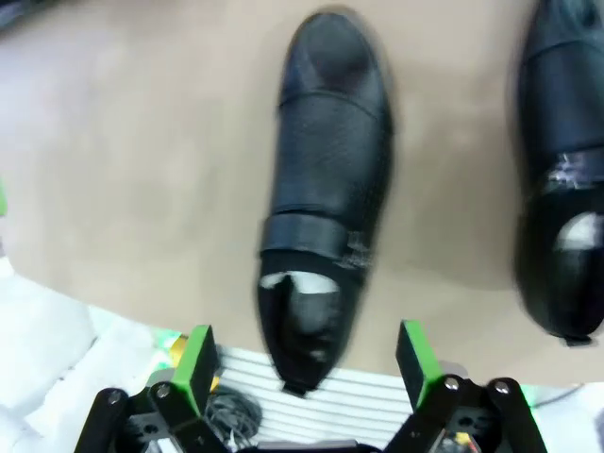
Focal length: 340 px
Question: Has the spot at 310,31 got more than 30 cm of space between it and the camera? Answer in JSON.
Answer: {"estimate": false}

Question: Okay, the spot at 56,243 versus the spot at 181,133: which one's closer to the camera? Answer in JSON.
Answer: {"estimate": "spot at 181,133"}

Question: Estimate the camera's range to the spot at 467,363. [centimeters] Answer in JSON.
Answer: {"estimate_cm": 30.5}

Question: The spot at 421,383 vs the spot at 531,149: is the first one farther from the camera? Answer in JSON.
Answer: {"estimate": false}

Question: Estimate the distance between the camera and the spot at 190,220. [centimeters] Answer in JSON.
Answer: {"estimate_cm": 31.7}

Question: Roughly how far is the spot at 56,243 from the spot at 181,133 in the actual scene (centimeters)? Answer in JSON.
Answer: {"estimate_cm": 27.6}

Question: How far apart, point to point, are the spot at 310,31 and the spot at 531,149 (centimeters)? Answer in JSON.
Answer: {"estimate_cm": 17.0}

